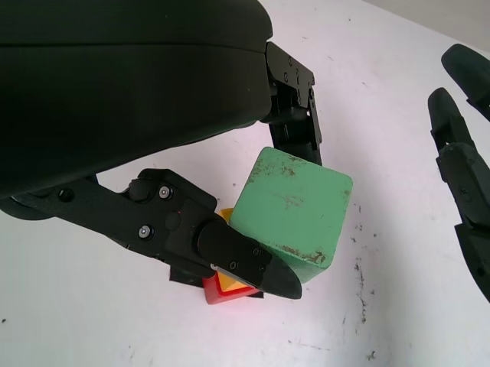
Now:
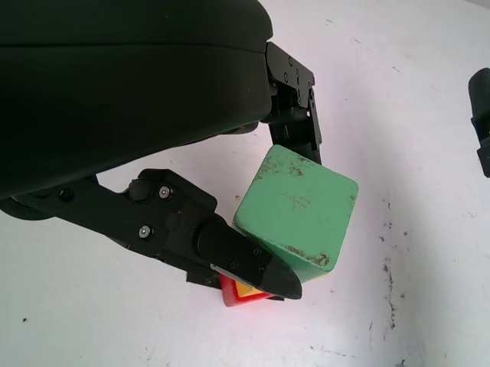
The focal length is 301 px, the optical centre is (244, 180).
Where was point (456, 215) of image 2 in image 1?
[419, 218]
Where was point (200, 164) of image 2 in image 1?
[184, 168]
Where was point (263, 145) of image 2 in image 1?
[245, 150]
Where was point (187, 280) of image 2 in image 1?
[172, 279]
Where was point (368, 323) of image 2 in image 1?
[342, 318]
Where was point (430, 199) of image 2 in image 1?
[396, 204]
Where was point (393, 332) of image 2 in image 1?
[364, 326]
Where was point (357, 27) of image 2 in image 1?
[330, 45]
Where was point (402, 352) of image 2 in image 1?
[372, 344]
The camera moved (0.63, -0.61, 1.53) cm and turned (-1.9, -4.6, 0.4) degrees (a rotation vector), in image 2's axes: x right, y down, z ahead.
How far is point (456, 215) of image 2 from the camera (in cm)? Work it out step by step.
Same point in image 1: (419, 218)
Lens distortion: small
Without the rotation = (419, 218) rotated by (1.9, 4.6, -0.4) degrees = (453, 208)
Parallax in y = 208 - 215 = -7 px, too small to triangulate
Depth by eye ≈ 32.3 cm
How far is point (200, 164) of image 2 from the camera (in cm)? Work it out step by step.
Same point in image 1: (184, 168)
Lens distortion: small
Without the rotation = (184, 168) rotated by (1.9, 4.6, -0.4) degrees = (209, 159)
Parallax in x = 209 - 200 = 9 px, too small to triangulate
Depth by eye ≈ 28.3 cm
